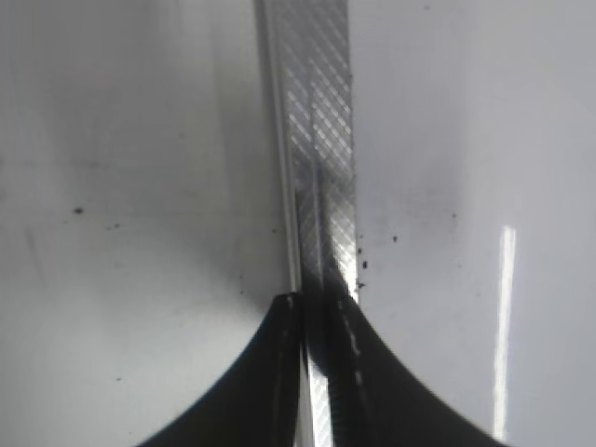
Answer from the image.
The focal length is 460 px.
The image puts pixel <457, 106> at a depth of 120 millimetres.
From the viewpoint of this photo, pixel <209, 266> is 120 millimetres away.
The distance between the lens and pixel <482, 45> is 117 millimetres.
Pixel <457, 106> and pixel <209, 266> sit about 77 millimetres from each other.
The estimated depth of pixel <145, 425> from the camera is 128 millimetres.
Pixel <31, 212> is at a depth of 107 millimetres.
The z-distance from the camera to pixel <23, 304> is 112 millimetres.
